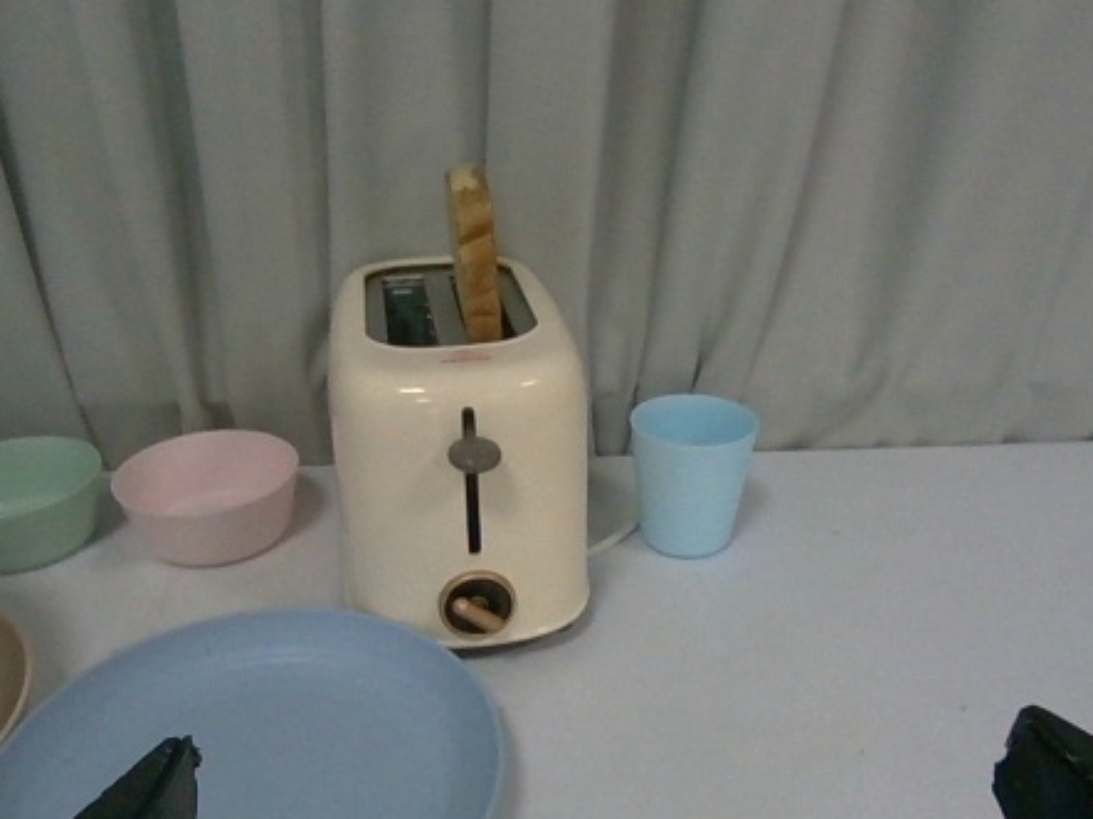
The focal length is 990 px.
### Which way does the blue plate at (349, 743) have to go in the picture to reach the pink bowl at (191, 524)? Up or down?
up

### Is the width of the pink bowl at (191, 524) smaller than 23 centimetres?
yes

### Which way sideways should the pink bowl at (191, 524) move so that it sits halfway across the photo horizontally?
right

